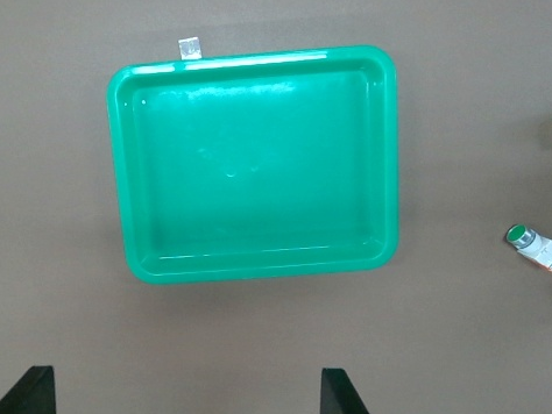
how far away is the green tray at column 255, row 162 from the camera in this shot approximately 55.7 centimetres
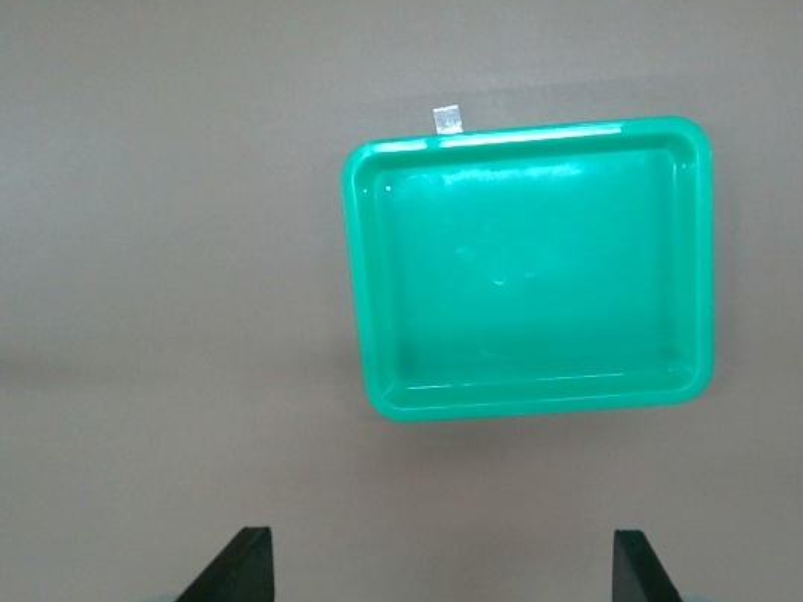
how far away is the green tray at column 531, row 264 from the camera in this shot approximately 55.7 centimetres
